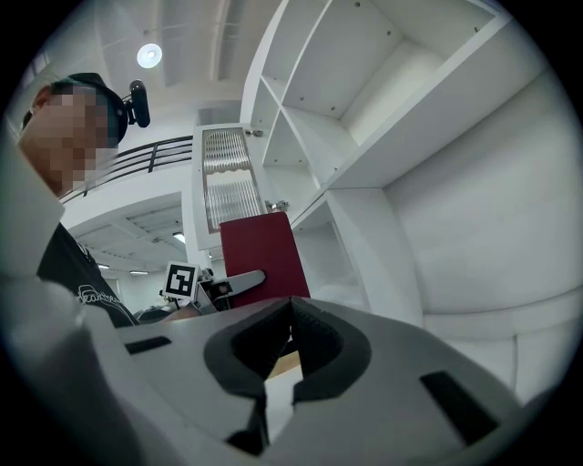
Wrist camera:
viewer distance to the shelf at [383, 136]: 14.3 centimetres.
the book at [262, 251] depth estimate: 28.1 centimetres.
sensor-to-point at [352, 183] distance: 27.3 centimetres.
